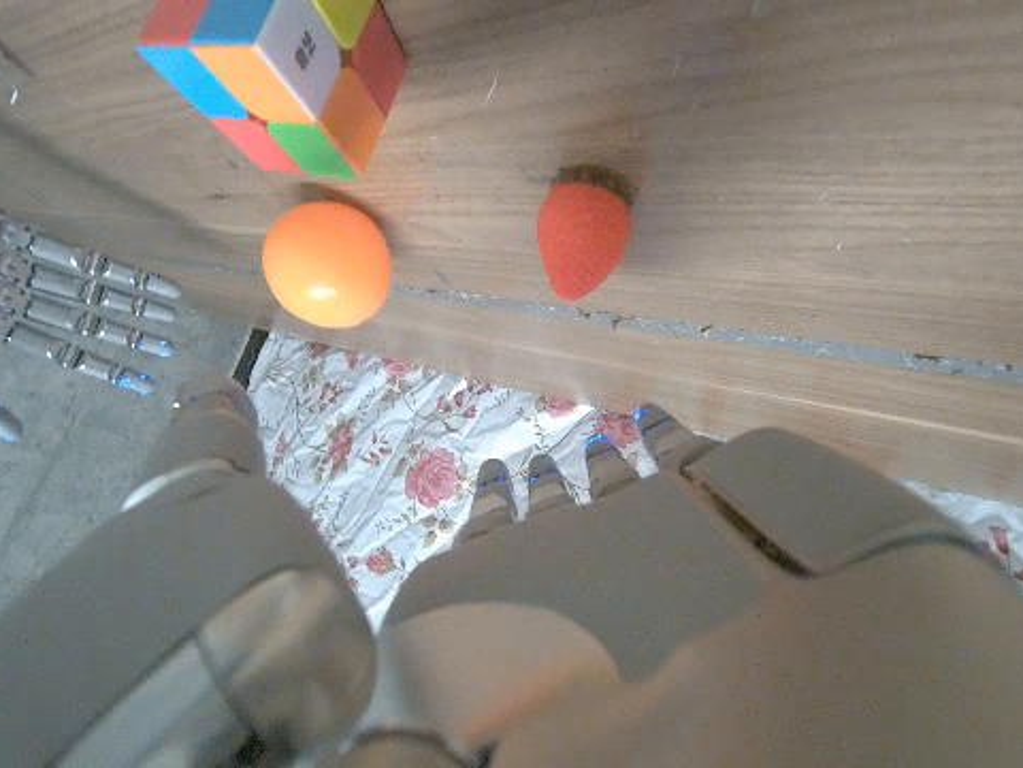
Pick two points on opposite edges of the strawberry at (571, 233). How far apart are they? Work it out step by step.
Actual size ≈ 3.9 cm
Endpoints: (538, 233), (631, 233)
Apparent size = 631 - 538 = 93 px
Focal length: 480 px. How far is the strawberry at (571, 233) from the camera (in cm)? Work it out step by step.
Distance = focal length × actual size / apparent size = 480 × 3.9 / 93 = 20.1 cm
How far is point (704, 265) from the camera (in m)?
0.238
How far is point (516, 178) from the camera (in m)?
0.222
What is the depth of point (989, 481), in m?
0.378
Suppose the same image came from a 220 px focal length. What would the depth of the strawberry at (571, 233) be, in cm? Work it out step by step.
Distance = focal length × actual size / apparent size = 220 × 3.9 / 93 = 9.2 cm
